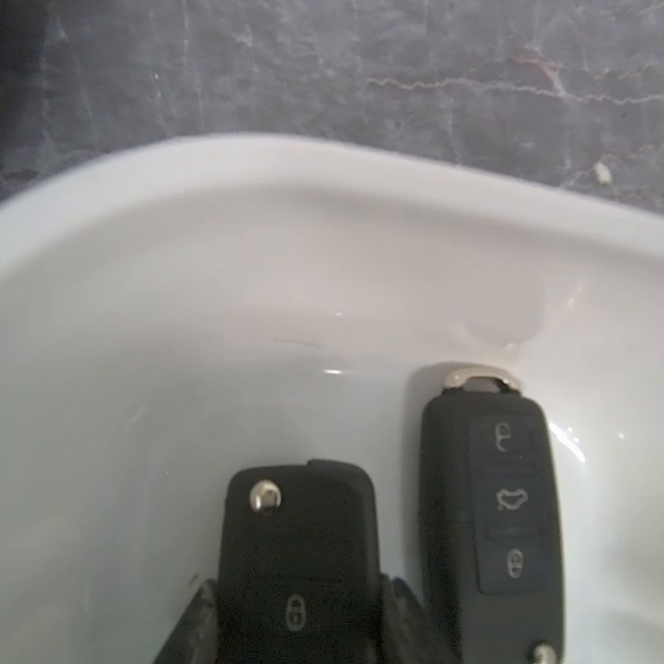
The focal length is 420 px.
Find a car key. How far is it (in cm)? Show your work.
Location: (297, 583)
Endpoints: (217, 594), (379, 596)
Size in pixels = √((379 − 217)² + (596 − 594)²) = 162 px
True size ≈ 3.2 cm
Distance = focal length × true size ÷ size in pixels = 420 × 3.2 ÷ 162 = 8.3 cm
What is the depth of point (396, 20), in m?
0.132
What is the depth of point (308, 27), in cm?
12.5
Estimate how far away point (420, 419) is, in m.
0.114
